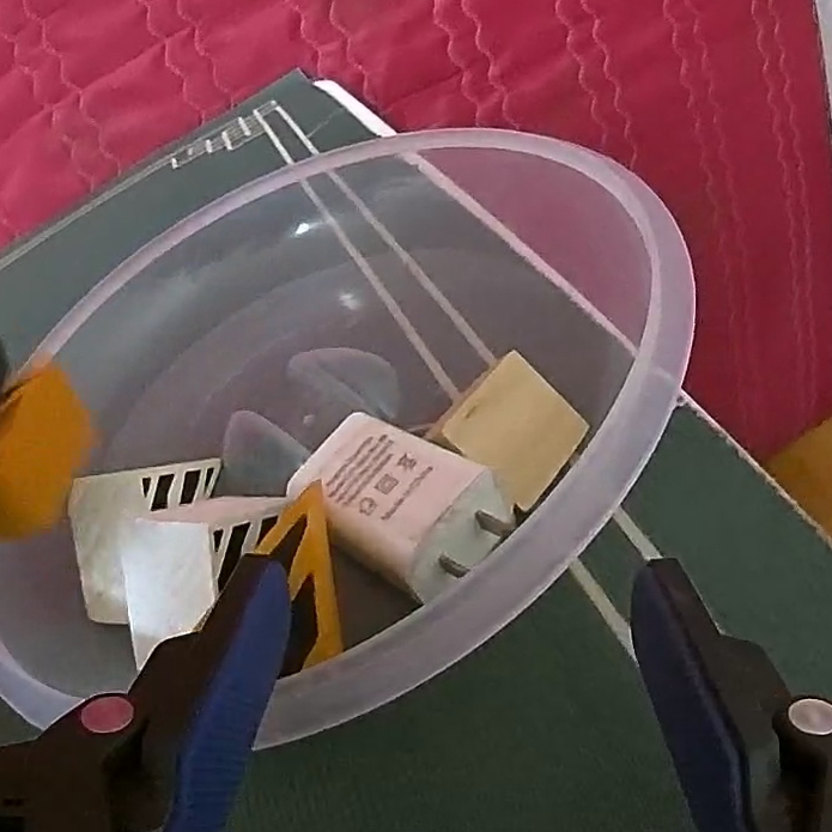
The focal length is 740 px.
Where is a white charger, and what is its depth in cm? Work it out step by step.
Position in the image: (407, 502)
Opposite edges: (355, 556), (449, 450)
Apparent size = sqrt((449 - 355)^2 + (556 - 450)^2) = 142 px
Actual size: about 3.0 cm
Distance = focal length * actual size / apparent size = 740 * 3.0 / 142 = 15.6 cm
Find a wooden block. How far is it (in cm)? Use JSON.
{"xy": [515, 430], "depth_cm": 16.9}
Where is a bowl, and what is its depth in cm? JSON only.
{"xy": [670, 286], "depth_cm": 15.9}
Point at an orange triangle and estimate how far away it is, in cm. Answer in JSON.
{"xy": [321, 575], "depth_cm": 13.3}
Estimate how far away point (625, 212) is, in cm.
19.0
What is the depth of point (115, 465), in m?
0.233
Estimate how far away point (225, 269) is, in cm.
27.6
